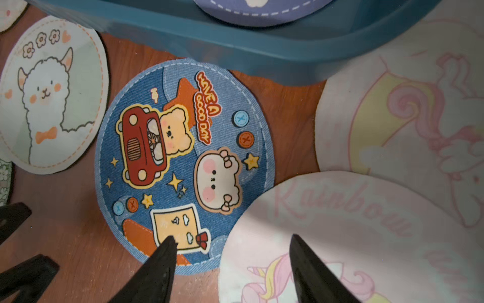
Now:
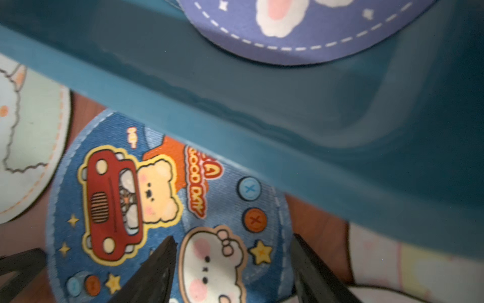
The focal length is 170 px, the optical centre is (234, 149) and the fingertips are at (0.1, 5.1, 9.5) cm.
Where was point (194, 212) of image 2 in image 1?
[203, 141]
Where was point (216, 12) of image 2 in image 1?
out of view
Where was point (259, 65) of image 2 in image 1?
[247, 29]
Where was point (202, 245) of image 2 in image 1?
[210, 163]
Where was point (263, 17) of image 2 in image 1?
out of view
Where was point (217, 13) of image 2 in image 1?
out of view
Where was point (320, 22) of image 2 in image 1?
out of view
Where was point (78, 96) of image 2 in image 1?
[113, 70]
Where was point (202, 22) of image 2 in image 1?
[204, 2]
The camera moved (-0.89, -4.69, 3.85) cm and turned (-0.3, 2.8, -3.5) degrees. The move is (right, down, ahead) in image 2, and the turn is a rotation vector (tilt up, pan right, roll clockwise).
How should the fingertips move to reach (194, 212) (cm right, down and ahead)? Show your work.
Match in image 1: (203, 141)
Lens distortion: small
With the camera's turn undone = (203, 141) rotated by (0.3, -2.8, 3.5) degrees = (195, 138)
Parallax in y = 138 - 212 = -74 px
Pixels from centre = 138 - 149 = -11 px
Depth = (focal length · move down - pixels from centre · move ahead) / parallax = (170 · (-4.69) - (-11) · 3.85) / (-74) = (-797.3 - (-42.35)) / (-74) = -754.95 / (-74) = 10.2 cm
Right of the camera ≈ -2.4 cm
Down from the camera ≈ 3.5 cm
From the fingertips = (right, down, depth) - fingertips = (-2.4, 3.5, 10.2) - (0.1, 5.1, 9.5) = (-2.5, -1.6, 0.7) cm
Is that point where the fingertips would close? maybe
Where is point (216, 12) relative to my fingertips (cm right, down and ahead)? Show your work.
Match in image 1: out of view, so can't triangulate
Depth ≈ 9.9 cm
Right of the camera ≈ -1.0 cm
Down from the camera ≈ -7.4 cm
From the fingertips = (right, down, depth) - fingertips = (-1.0, -7.4, 9.9) - (0.1, 5.1, 9.5) = (-1.1, -12.5, 0.4) cm
Is that point where the fingertips would close? no
